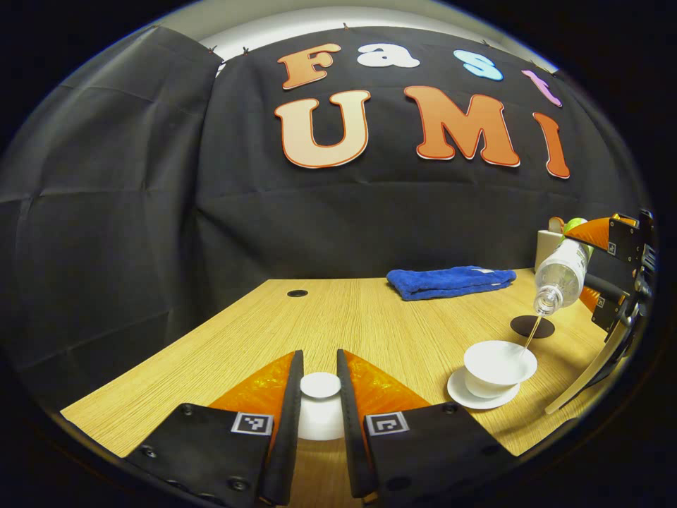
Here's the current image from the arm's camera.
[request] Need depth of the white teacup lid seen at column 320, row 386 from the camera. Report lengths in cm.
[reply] About 9.9 cm.
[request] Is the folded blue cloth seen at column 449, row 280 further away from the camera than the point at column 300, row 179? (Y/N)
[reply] N.
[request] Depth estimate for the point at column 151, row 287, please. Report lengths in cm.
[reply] It's roughly 41.3 cm from the lens.
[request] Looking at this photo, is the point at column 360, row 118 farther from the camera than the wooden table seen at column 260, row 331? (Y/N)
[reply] Y.
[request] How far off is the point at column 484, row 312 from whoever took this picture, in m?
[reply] It's about 0.408 m away.
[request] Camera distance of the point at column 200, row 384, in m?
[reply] Estimated at 0.197 m.
